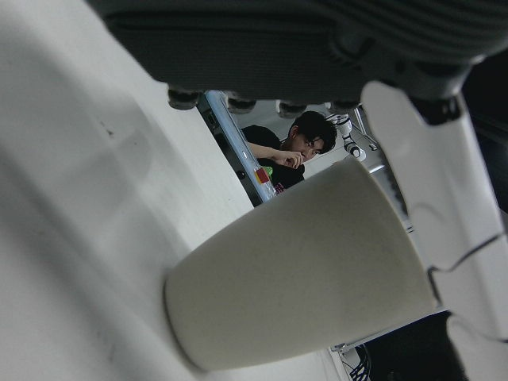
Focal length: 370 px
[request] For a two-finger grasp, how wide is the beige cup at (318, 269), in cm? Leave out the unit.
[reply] 5.9
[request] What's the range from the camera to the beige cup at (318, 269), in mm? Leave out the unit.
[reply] 127
